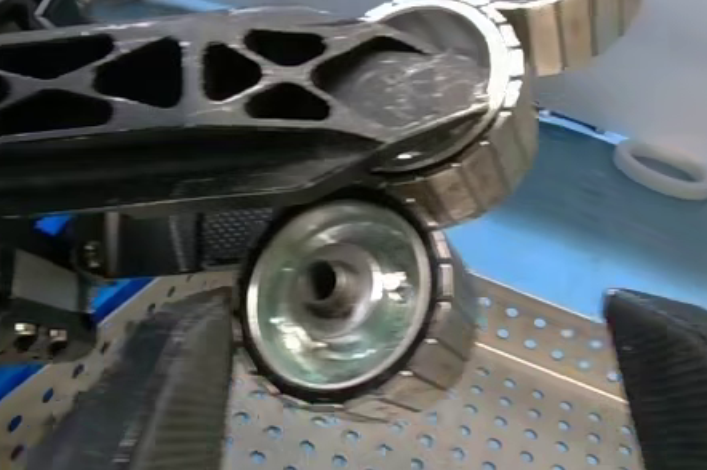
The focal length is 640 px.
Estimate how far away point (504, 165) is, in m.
0.10
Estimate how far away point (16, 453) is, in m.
0.21
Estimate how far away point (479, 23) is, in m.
0.10
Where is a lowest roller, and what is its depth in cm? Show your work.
Pixel: (346, 298)
Opposite edges: (240, 307), (474, 307)
Apparent size = 474 - 240 = 234 px
True size ~ 3.8 cm
Distance = focal length * true size / apparent size = 640 * 3.8 / 234 = 10.4 cm
